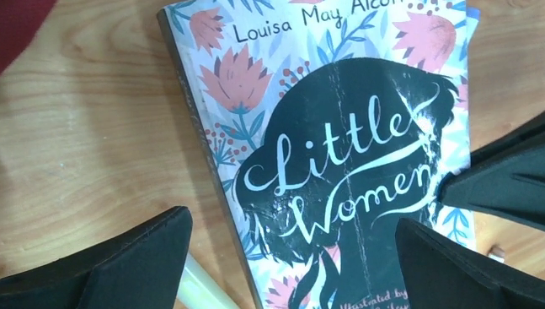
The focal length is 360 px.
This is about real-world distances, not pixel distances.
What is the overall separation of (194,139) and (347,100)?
90mm

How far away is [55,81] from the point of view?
0.180 m

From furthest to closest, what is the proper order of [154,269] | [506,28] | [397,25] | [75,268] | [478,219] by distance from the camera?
[478,219], [506,28], [397,25], [154,269], [75,268]

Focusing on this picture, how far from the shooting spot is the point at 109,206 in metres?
0.205

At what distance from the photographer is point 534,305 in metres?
0.059

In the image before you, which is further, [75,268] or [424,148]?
[424,148]

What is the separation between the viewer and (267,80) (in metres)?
0.166

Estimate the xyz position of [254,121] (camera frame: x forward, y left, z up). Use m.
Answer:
(0.171, 0.008, 0.015)

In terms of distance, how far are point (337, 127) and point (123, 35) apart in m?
0.114

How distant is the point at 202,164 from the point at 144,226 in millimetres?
99

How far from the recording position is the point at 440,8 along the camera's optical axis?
16.1 cm

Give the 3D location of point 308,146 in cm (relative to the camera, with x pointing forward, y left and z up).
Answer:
(17.7, -1.8, 0.4)

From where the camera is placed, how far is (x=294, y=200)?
0.185 m

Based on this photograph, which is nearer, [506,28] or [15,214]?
[15,214]

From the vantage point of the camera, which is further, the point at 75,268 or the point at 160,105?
the point at 160,105

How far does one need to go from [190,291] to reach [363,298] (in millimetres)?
104

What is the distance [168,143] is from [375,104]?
0.113m

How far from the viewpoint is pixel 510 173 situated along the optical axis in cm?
17.8

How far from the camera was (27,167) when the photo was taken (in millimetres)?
186

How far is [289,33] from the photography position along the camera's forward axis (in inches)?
6.33

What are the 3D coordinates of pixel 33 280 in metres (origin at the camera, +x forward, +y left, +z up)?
(0.073, 0.048, -0.025)

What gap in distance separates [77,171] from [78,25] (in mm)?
72

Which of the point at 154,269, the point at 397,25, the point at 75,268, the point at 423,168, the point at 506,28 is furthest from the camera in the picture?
the point at 506,28
